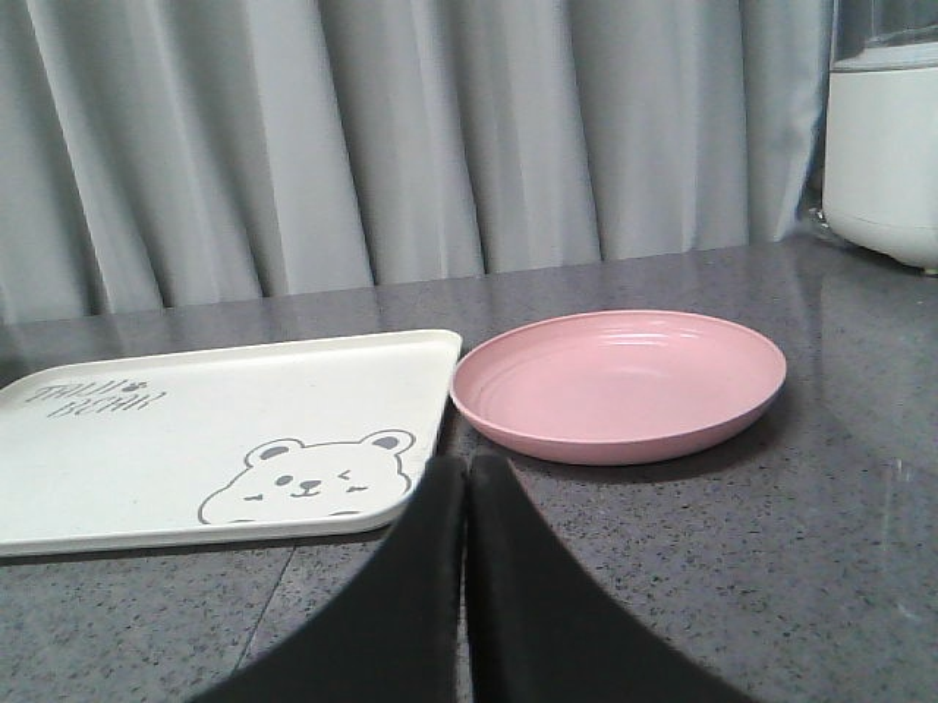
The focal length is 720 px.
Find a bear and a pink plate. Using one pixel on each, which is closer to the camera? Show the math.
Bear: at (295, 479), depth ≈ 41.1 cm
Pink plate: at (617, 387), depth ≈ 46.5 cm
Comparison: 41.1 < 46.5
Closer: bear
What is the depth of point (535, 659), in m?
0.06
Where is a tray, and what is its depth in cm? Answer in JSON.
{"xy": [290, 438], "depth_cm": 46.3}
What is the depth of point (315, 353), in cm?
60.4
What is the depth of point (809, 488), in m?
0.35
